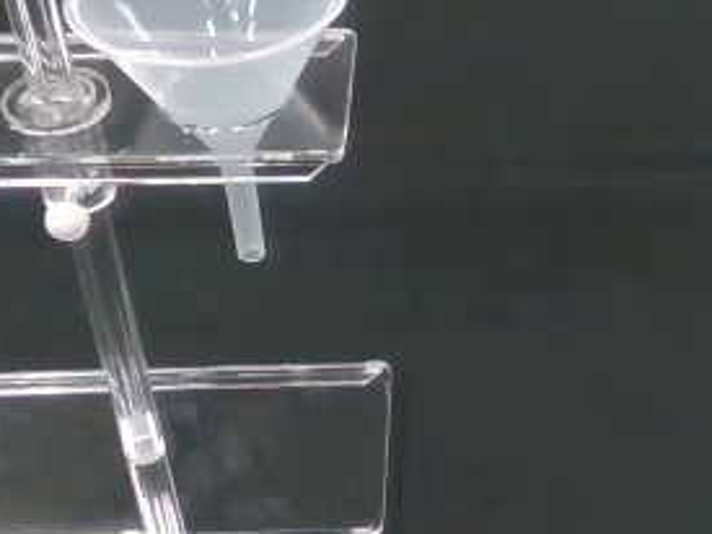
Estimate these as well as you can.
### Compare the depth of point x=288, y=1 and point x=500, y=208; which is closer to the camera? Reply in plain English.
Point x=288, y=1, by the look of it.

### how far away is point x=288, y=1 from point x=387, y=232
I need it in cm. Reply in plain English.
I get 24.6 centimetres.

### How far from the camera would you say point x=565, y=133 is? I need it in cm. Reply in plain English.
Maybe 81.9 centimetres.

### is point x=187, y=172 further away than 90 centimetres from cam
no

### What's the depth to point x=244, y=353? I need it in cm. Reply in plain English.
It's roughly 71.4 centimetres from the lens.

